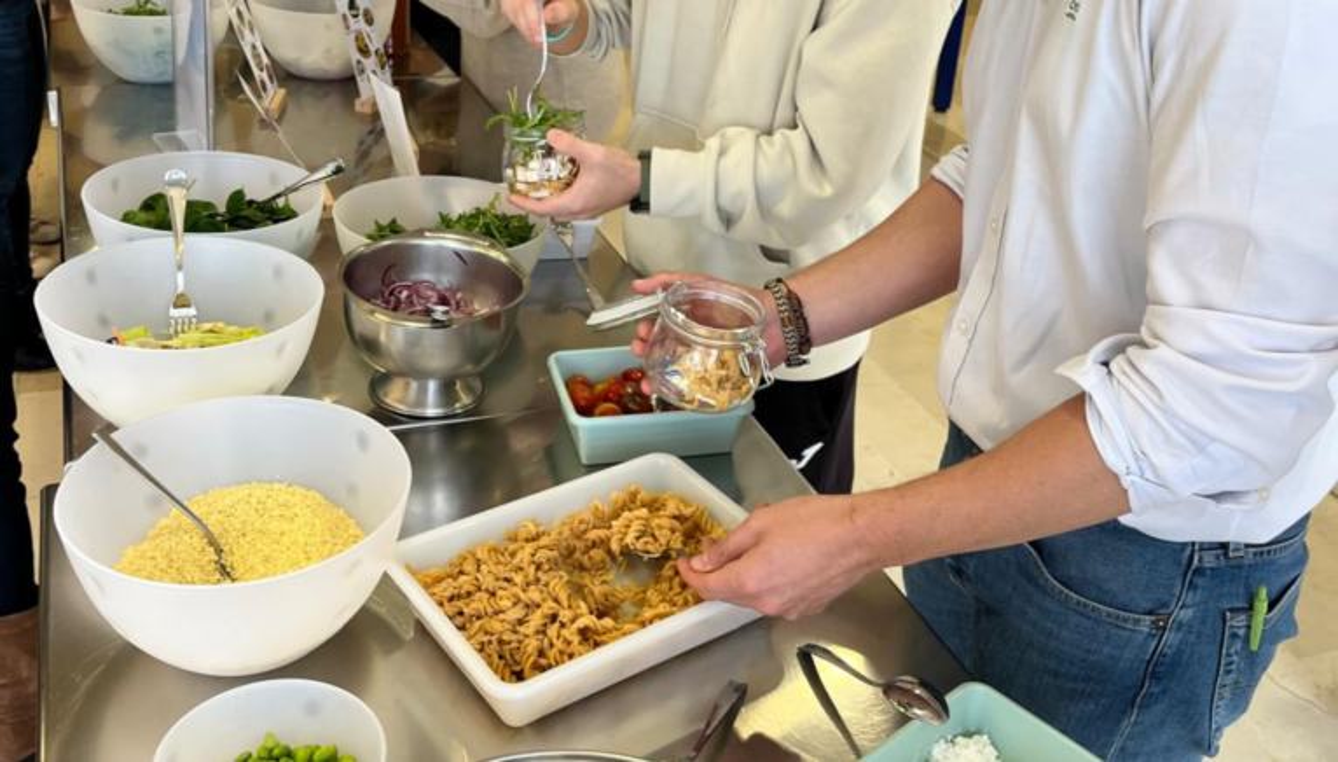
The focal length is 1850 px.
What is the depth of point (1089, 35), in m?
1.46
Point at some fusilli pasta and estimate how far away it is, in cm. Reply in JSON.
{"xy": [570, 582], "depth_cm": 164.8}
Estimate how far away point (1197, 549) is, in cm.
158.1
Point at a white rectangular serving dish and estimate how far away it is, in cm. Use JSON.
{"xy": [603, 658], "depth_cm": 150.5}
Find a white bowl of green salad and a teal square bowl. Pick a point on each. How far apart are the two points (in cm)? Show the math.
White bowl of green salad: at (187, 366), depth: about 171.4 cm
Teal square bowl: at (636, 427), depth: about 180.4 cm
Difference across the image: about 41.8 cm
Depth difference = 180.4 - 171.4 = 9.0 cm
Distance = sqrt(difference across the image^2 + depth difference^2) = sqrt(41.8^2 + 9.0^2) = 42.8 cm
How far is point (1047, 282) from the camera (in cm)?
154.3
